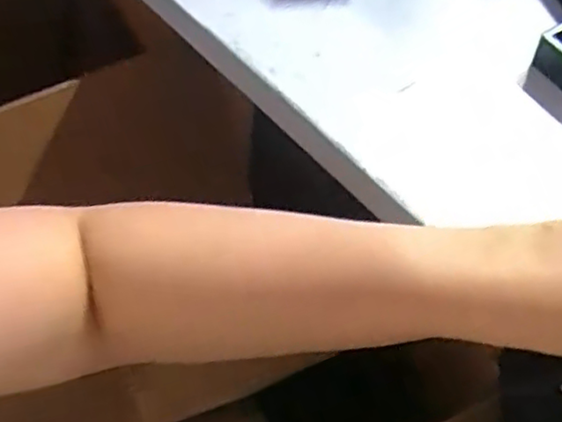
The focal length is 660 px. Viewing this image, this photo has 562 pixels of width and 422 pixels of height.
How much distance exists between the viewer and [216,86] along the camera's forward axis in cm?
64.4

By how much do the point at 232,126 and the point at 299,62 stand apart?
0.801ft

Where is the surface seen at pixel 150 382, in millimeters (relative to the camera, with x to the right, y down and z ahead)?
(-141, 189, 734)

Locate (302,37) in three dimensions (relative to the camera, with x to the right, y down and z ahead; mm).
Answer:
(17, -121, 468)

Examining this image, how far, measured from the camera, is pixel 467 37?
490mm

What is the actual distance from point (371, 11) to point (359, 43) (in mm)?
27

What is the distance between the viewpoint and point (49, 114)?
569 millimetres

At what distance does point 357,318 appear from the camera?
287mm

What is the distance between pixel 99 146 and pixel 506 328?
517mm

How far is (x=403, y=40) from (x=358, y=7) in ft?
0.134

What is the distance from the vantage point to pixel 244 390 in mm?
721

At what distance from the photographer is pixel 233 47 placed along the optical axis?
0.463 meters

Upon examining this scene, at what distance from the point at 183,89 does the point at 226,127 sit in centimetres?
7.2

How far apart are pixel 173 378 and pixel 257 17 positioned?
41.9 cm

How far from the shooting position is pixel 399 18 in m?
0.488

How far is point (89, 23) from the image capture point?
3.246 ft

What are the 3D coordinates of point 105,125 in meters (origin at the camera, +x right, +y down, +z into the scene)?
(-0.165, -0.081, 0.654)

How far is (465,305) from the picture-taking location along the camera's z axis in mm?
251
